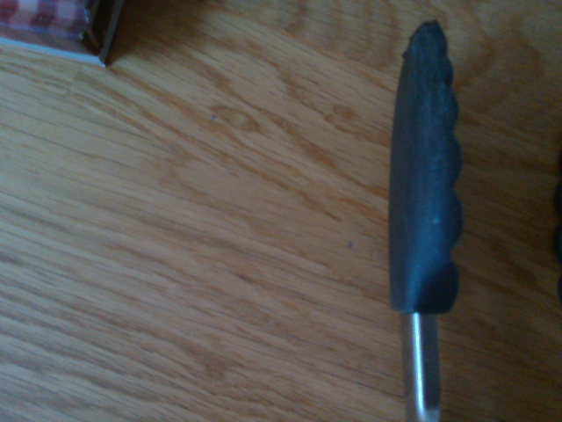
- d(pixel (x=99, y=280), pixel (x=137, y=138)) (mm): 44
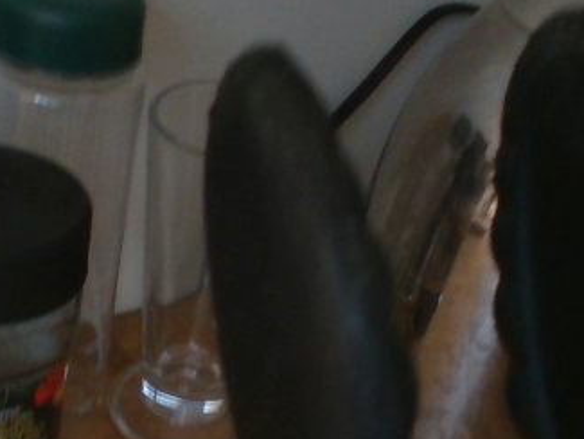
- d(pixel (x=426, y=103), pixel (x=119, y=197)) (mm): 138
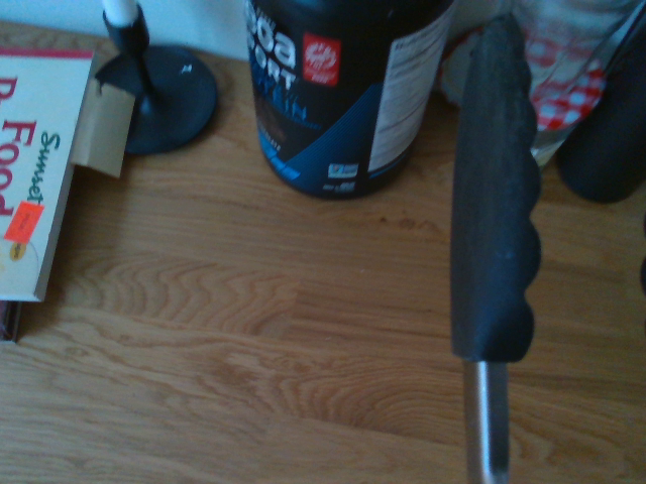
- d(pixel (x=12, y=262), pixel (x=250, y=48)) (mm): 214
